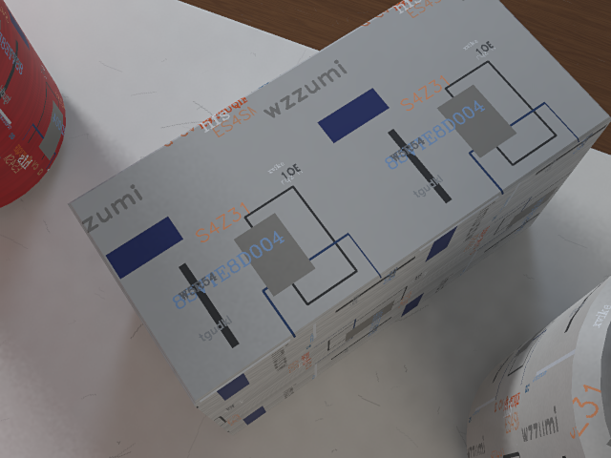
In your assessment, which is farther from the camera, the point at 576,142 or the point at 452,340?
the point at 452,340

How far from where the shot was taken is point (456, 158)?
181mm

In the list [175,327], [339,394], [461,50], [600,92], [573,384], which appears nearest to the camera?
[573,384]

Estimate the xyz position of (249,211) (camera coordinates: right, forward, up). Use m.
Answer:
(-0.013, 0.177, 0.004)

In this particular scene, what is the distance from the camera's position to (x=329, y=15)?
1.167m

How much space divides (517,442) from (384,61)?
9.8cm

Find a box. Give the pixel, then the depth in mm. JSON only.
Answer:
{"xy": [338, 197], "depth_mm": 178}

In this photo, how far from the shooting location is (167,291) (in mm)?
170

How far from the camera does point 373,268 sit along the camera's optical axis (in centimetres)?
17.1

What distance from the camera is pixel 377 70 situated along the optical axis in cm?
19.0

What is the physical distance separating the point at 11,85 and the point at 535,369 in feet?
0.549

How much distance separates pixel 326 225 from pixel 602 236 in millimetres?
126

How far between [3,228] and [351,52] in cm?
14.3

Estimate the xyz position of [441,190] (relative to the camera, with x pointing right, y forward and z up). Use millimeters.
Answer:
(33, 178, 9)

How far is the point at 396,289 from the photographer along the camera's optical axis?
0.197m

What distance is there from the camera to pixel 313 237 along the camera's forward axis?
17.4cm

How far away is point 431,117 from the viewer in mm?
185

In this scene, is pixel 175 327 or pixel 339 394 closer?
pixel 175 327
